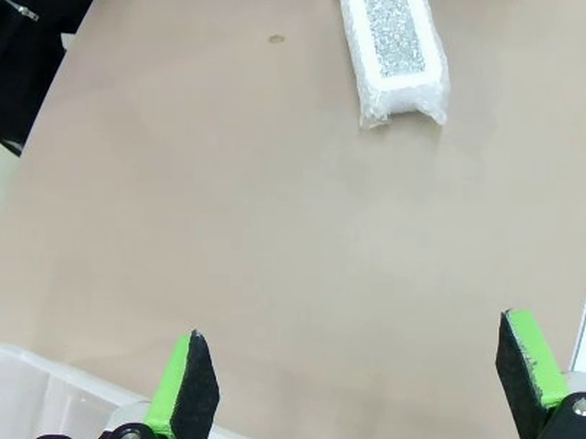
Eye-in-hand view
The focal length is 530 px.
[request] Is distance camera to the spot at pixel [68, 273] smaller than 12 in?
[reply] No
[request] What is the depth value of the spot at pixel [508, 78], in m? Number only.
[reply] 0.475
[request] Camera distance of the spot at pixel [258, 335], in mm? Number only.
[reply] 464
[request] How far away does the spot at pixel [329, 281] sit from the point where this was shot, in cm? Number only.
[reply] 46.4
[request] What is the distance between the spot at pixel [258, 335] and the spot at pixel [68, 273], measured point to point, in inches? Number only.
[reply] 8.1
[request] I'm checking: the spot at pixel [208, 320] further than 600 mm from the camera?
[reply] No
